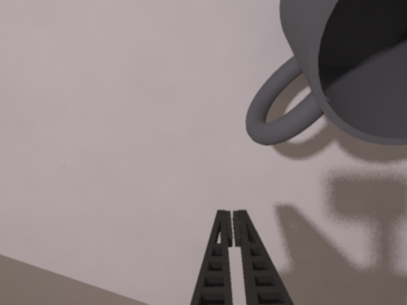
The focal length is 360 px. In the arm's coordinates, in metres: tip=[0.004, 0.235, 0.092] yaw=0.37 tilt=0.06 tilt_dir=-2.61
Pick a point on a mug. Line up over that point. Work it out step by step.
Mug: pixel (378, 70)
Where the gripper would land: (230, 107)
Offset right in the picture ≈ 0.075 m
Offset up in the picture ≈ 0.032 m
Picture right, in the arm's axes = (cos(yaw), sin(yaw)) = (cos(0.37), sin(0.37)) = (0.932, 0.362)
Picture up, in the arm's axes = (-sin(yaw), cos(yaw)) = (-0.362, 0.932)
Move = offset right × picture right + offset up × picture up = 0.075 × (0.932, 0.362) + 0.032 × (-0.362, 0.932) = (0.058, 0.057) m
Goal = tip + move = (0.004, 0.235) + (0.058, 0.057) = (0.062, 0.292) m
Distance to move = √(0.058² + 0.057²) = 0.081 m
Lined up before moving (within 0.02 m)? 0.081 ≥ 0.02, so no
